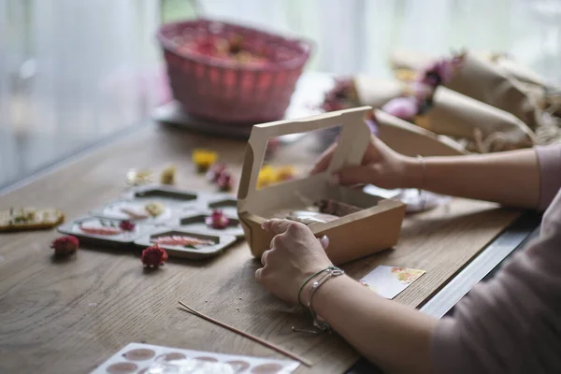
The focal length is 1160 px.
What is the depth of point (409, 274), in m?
1.318
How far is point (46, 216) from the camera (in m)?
1.424
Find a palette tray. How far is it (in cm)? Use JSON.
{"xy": [161, 221], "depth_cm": 142.5}
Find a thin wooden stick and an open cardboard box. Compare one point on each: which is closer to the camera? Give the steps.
Thin wooden stick: at (247, 336), depth: about 118.6 cm
Open cardboard box: at (318, 187), depth: about 143.7 cm
Comparison: 118.6 < 143.7
Answer: thin wooden stick
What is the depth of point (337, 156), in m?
1.438
